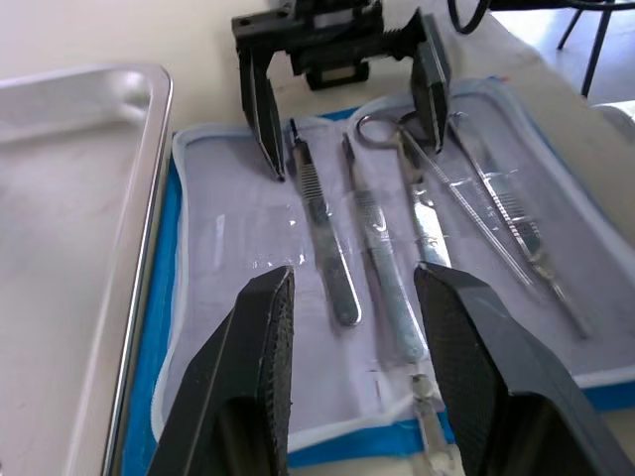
Depth of the blue pack @ (174,298) from the viewer? -> 15.8cm.
Depth of the surface at (491,154) from the viewer? -> 18.0cm.
Which of these two is further from the camera: the surface at (383,379), the surface at (558,154)? -> The surface at (558,154).
I need to know which is nearer the camera, the surface at (552,275) or the surface at (489,110). -> The surface at (552,275).
I'd like the distance from the camera to the surface at (408,448). -> 12.0cm.
Camera distance of the surface at (207,184)? -> 19.9cm.
Give the 3D distance separating the blue pack @ (174,298) and the surface at (558,154). -> 18.1cm.
In the actual world, the surface at (383,379) is how far from the surface at (408,448)? -> 2.2cm.
